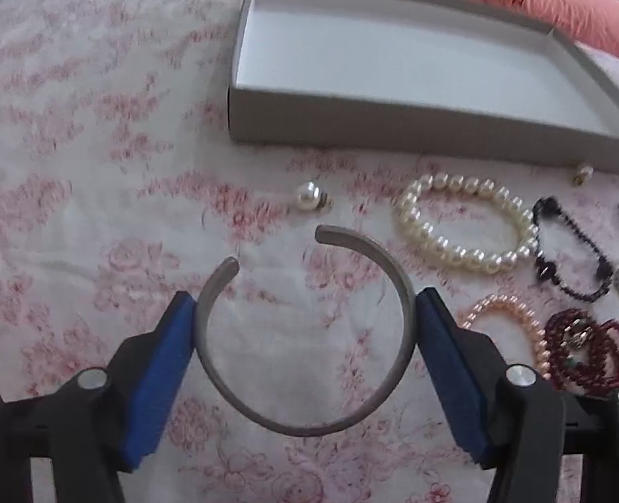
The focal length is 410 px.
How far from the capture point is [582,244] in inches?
7.80

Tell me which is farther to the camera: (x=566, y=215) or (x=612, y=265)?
(x=566, y=215)

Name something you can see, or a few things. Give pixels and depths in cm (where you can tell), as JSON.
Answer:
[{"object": "pink floral bedspread", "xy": [11, 196], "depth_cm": 16.9}, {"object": "white floor", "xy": [419, 61], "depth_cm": 28.7}, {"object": "white pearl bracelet", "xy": [465, 223]}, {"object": "open grey metal cuff bangle", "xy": [392, 276]}]

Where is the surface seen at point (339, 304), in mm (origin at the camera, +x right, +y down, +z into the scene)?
(12, 21, 163)

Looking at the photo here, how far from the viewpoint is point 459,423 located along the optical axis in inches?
3.01

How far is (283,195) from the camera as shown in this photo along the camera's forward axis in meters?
0.193

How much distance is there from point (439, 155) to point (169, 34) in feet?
0.737

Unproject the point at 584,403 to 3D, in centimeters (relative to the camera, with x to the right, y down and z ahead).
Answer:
(5.8, 3.5, 6.8)

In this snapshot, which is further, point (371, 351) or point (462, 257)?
point (462, 257)

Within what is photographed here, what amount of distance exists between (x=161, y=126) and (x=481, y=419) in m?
0.210

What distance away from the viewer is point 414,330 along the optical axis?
0.121 m

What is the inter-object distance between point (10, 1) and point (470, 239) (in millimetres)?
534

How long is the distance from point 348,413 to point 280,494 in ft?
0.126

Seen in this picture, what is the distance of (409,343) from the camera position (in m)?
0.120

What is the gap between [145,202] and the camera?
7.06 inches

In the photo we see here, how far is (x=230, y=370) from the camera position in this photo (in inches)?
5.59

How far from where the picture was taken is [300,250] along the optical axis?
0.176 m

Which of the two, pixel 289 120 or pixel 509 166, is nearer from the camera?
pixel 289 120
